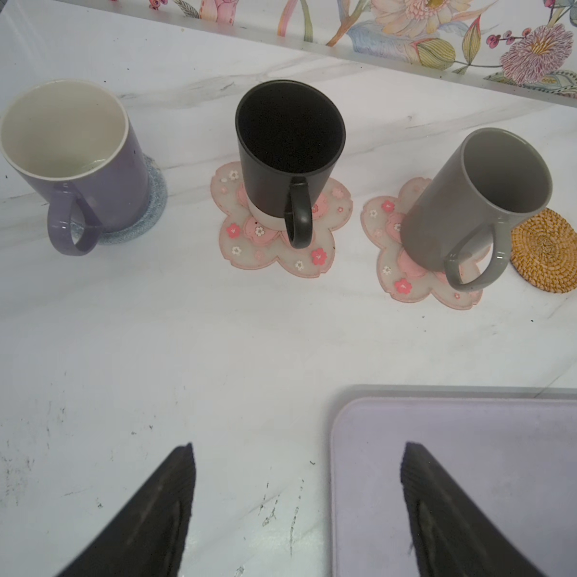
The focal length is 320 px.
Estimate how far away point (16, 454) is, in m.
0.243
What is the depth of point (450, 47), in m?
0.463
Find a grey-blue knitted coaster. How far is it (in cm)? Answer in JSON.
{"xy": [149, 219], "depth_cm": 31.8}
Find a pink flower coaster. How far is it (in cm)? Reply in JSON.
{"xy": [255, 245], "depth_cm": 32.8}
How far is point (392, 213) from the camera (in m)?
0.367
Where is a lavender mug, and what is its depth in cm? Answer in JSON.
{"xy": [53, 135], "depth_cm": 26.8}
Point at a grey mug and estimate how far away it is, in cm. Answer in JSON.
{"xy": [470, 219], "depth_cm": 26.7}
